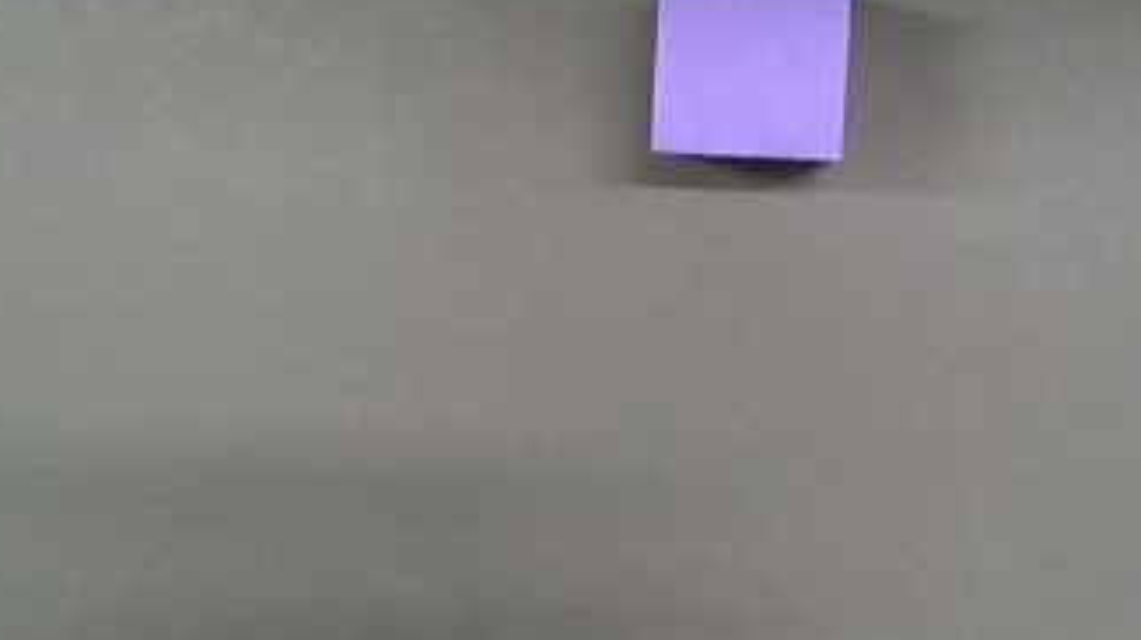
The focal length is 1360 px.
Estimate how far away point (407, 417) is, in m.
0.52
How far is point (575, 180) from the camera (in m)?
0.50
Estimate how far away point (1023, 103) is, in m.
0.49
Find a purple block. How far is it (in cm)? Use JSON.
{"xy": [750, 68], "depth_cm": 43.6}
